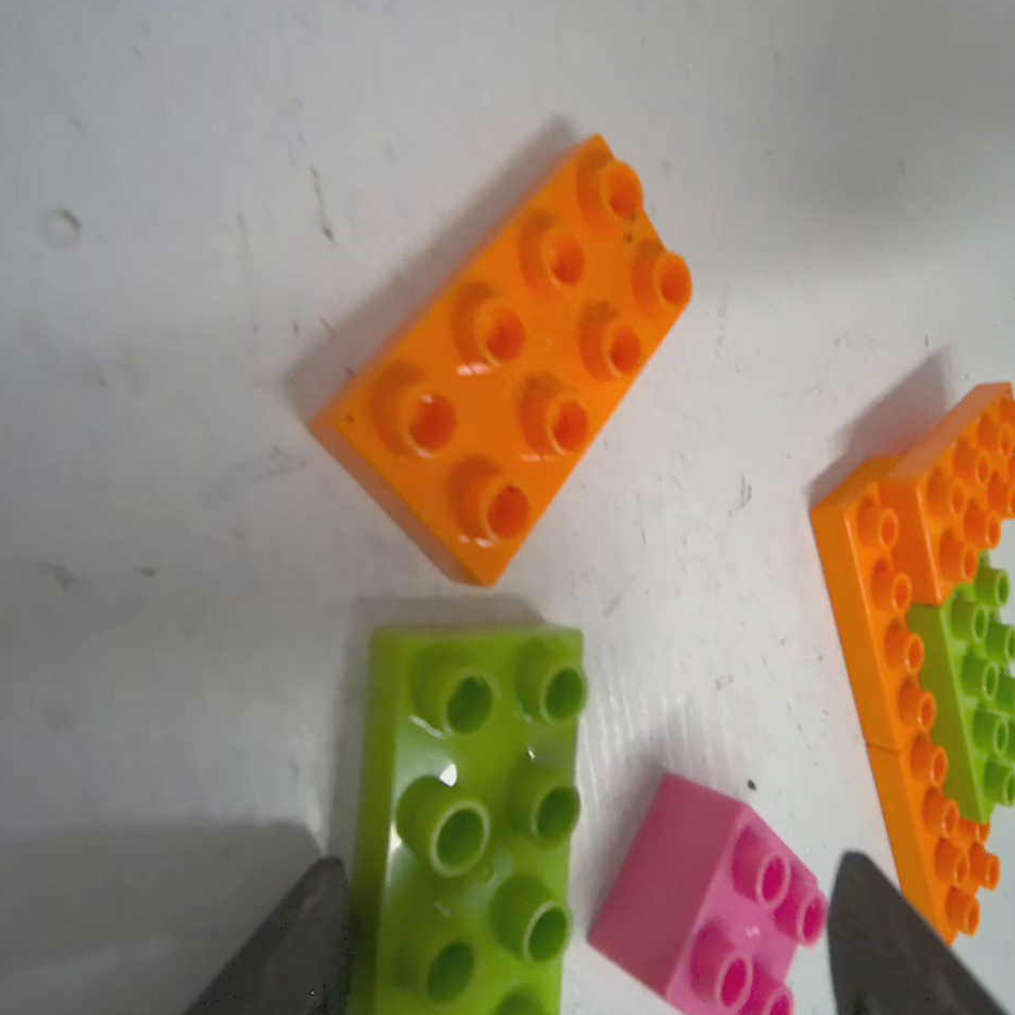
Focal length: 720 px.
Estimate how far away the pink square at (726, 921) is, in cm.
12.6
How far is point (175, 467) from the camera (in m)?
0.082
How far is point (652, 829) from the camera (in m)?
0.130
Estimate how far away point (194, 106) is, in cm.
8.3
